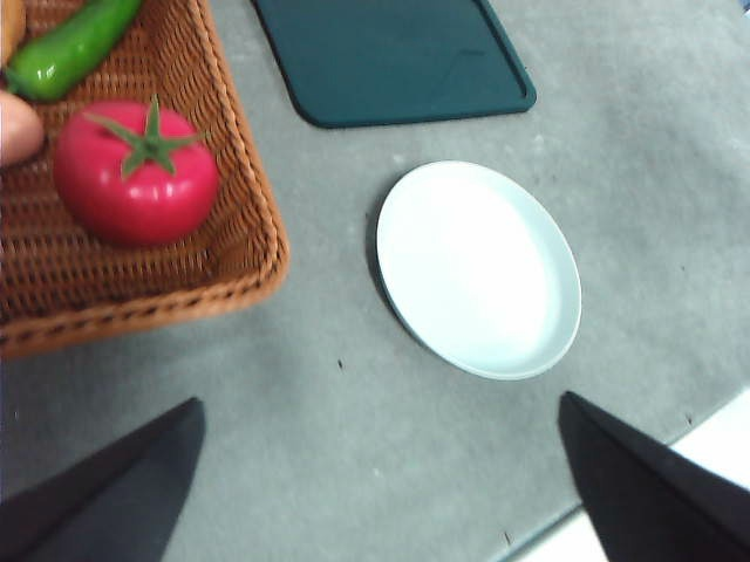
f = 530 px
breadth of the plate at [478, 268] (cm):
18.9
the green pepper at [70, 47] distance from lens (cm):
32.7
more distant of the tomato at [137, 173] / the plate at [478, 268]:
plate
